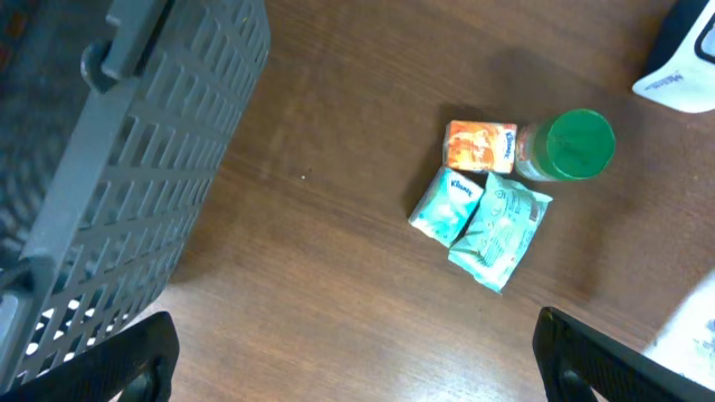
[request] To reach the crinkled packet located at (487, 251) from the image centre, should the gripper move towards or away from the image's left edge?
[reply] Away from
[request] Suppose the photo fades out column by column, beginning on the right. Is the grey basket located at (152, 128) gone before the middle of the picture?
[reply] No
